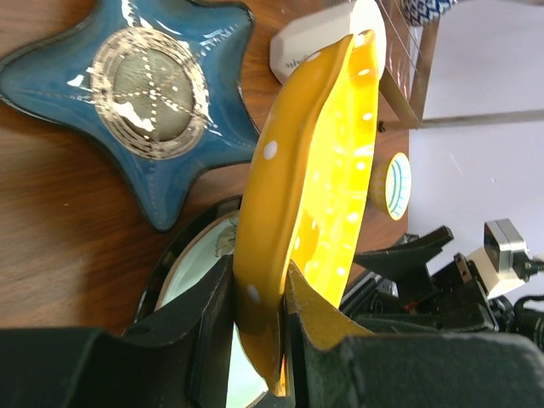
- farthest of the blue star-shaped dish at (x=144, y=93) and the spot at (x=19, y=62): The blue star-shaped dish at (x=144, y=93)
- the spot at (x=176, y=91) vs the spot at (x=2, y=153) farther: The spot at (x=176, y=91)
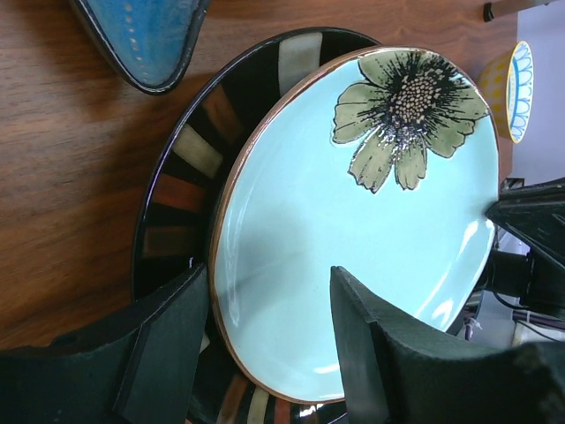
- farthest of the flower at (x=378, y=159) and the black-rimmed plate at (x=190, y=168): The flower
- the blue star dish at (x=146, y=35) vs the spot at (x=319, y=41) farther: The spot at (x=319, y=41)
